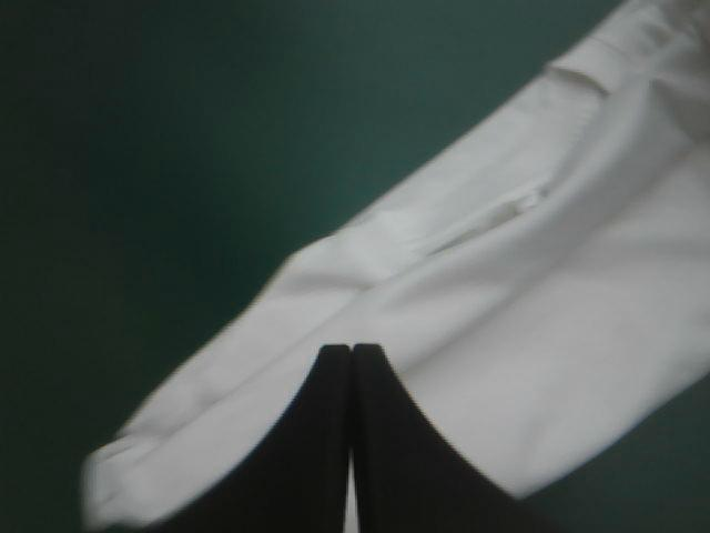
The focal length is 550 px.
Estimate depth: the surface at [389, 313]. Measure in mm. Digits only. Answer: 268
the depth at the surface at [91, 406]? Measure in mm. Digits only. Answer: 298
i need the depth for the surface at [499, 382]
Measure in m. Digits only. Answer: 0.259
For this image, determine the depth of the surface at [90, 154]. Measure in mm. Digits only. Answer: 312
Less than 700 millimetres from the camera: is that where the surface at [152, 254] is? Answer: Yes
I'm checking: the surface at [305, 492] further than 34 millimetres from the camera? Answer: Yes
